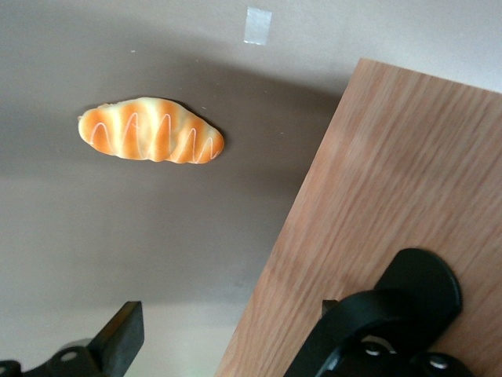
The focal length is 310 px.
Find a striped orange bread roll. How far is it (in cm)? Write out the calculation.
Location: (142, 129)
Edge pixels: (78, 123), (221, 134)
Size in the image = √((221 − 78)² + (134 − 123)²) = 143 px
Physical size ≈ 13.2 cm
Distance from the camera = focal length × physical size / size in the image = 310 × 13.2 / 143 = 28.6 cm
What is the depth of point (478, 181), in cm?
10.8
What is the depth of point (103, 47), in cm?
26.7
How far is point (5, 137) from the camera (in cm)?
27.9
